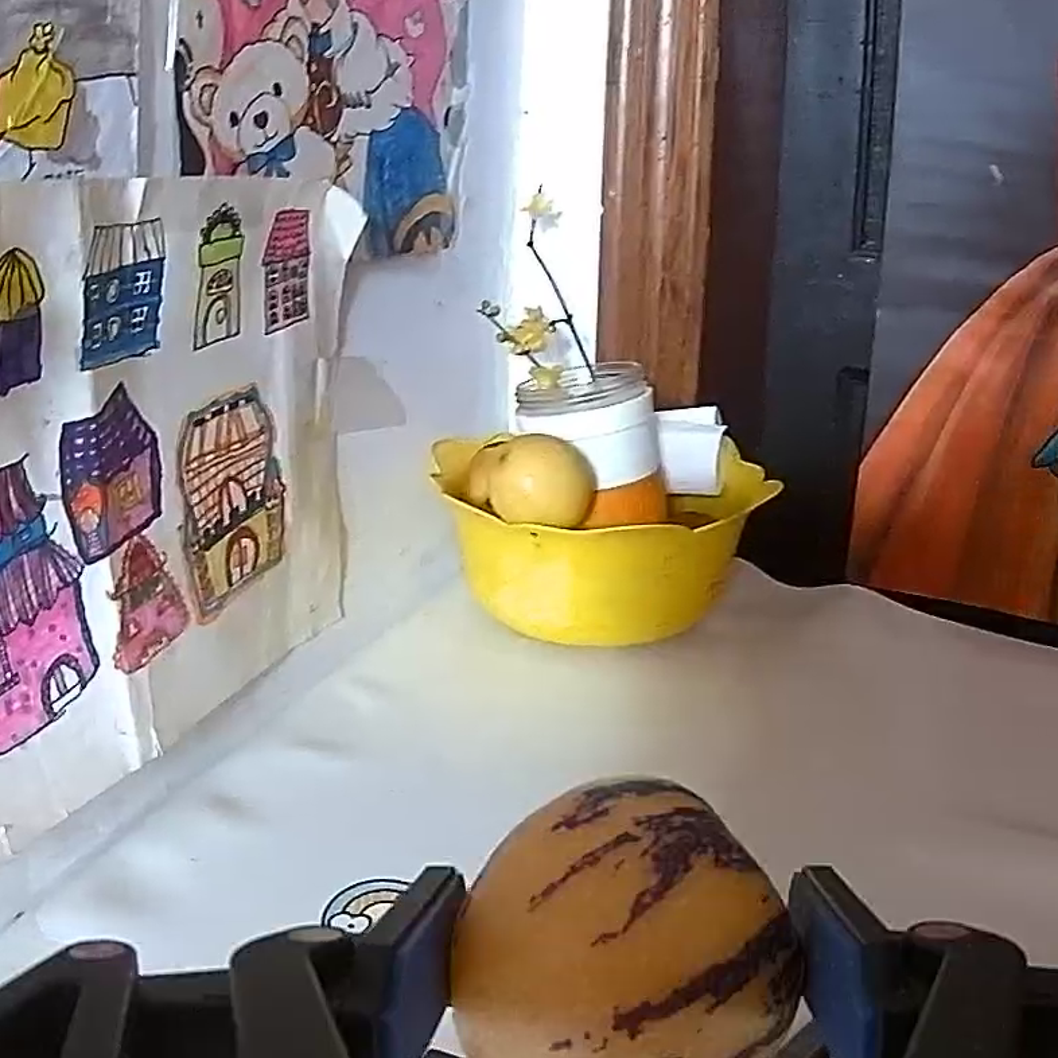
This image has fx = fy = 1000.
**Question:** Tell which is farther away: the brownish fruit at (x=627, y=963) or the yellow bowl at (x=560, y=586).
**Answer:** yellow bowl

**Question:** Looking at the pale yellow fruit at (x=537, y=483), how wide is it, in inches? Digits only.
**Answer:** 2.4

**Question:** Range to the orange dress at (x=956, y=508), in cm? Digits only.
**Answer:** 88.2

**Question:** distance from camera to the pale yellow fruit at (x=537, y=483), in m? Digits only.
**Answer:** 0.527

